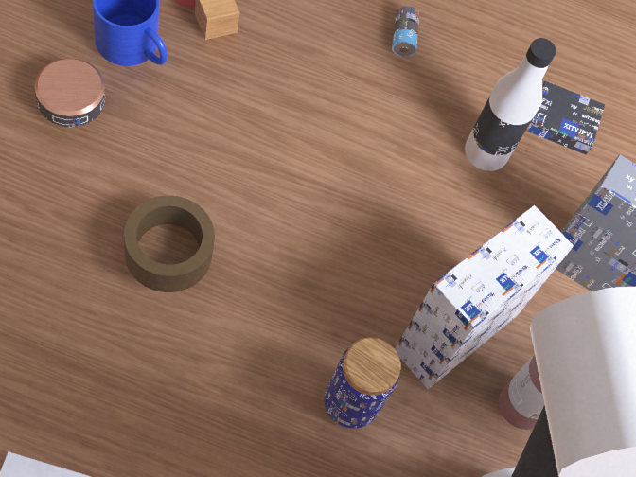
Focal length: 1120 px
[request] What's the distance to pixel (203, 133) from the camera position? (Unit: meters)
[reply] Depth: 1.43 m.
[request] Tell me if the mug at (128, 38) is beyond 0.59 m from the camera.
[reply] yes
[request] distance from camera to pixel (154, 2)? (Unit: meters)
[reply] It's about 1.43 m away.
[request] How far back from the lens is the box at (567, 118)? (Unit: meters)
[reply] Maybe 1.49 m.
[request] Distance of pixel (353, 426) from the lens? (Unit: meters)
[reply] I'd say 1.28 m.
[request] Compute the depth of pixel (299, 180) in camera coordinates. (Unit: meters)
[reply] Somewhere near 1.42 m.
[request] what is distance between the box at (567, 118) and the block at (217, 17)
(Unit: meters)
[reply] Roughly 0.48 m in a straight line.
